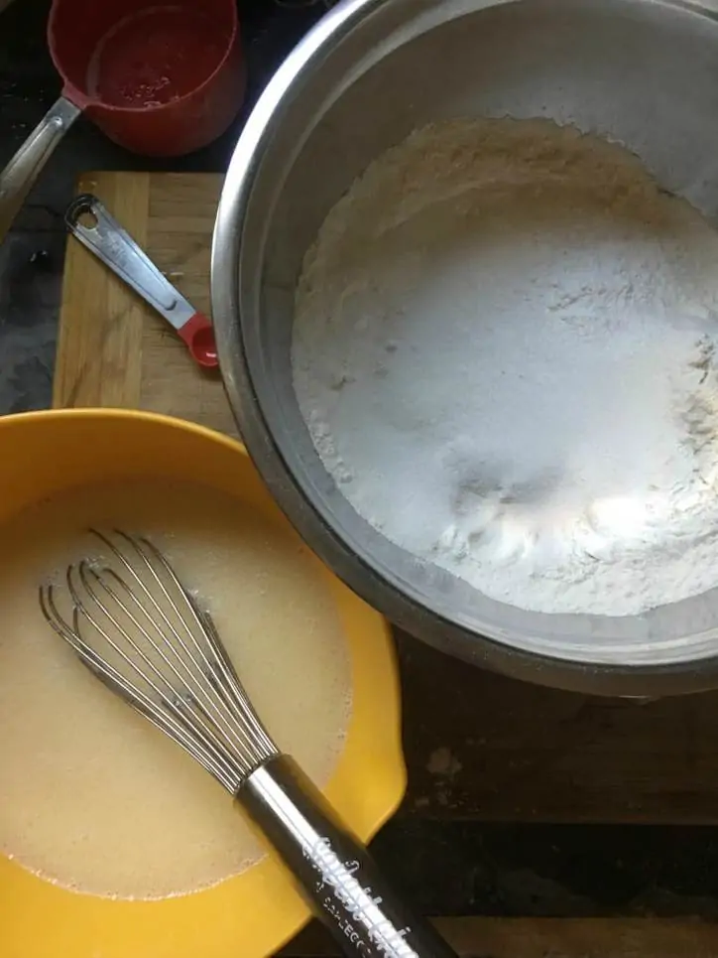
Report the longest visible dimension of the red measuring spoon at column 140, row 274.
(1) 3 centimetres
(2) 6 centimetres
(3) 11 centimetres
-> (3) 11 centimetres
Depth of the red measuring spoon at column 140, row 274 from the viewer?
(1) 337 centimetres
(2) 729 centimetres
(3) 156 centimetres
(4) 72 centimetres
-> (4) 72 centimetres
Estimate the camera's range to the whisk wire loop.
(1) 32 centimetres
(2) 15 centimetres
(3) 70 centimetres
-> (3) 70 centimetres
